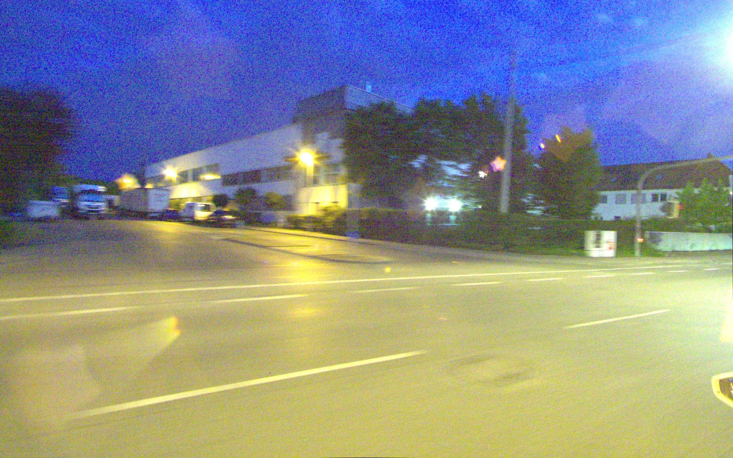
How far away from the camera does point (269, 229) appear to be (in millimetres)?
33507

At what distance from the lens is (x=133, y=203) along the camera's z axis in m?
55.1

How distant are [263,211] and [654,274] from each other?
36565 mm

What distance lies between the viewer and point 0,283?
779 centimetres

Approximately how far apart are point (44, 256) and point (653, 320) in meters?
16.2

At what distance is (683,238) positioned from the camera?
25.6 meters

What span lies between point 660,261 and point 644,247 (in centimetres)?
412

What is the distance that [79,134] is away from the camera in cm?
1749

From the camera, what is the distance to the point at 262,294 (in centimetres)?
783

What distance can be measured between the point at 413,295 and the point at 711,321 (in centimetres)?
537

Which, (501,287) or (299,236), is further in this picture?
(299,236)

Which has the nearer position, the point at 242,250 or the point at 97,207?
the point at 242,250

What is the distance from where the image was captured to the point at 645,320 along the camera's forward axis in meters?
6.64

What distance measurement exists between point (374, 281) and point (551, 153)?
69.7 feet

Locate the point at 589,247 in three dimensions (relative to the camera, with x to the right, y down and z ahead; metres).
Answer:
(12.54, 0.83, 21.38)

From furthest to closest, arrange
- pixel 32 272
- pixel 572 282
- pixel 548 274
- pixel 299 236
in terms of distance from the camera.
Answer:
pixel 299 236, pixel 548 274, pixel 572 282, pixel 32 272

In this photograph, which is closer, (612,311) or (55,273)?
(612,311)

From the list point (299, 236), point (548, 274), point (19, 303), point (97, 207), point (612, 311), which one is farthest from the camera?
point (97, 207)

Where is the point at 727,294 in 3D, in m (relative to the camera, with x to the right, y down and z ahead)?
(9.49, 1.59, 9.97)

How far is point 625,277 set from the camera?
1320 centimetres

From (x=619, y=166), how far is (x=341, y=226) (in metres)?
57.3

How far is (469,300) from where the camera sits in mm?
7886

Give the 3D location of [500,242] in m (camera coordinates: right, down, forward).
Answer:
(7.47, 0.60, 21.44)
